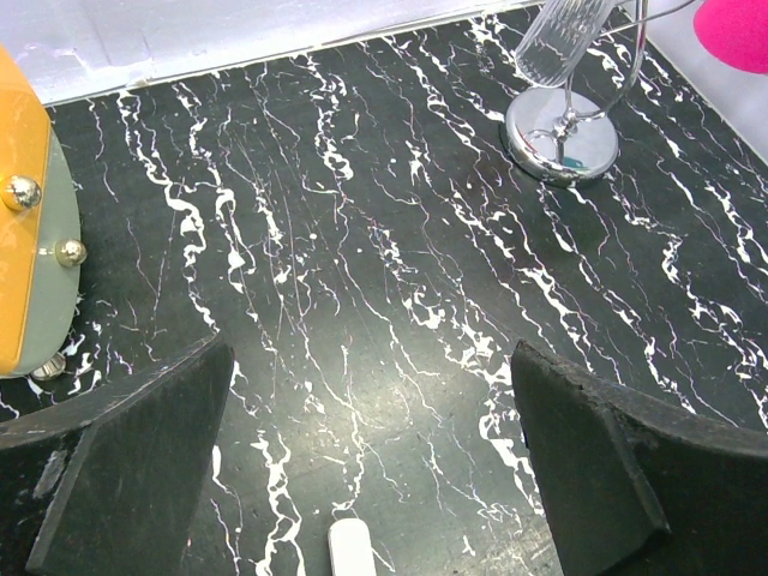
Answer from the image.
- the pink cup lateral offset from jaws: Right by 256 mm
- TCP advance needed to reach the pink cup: 281 mm
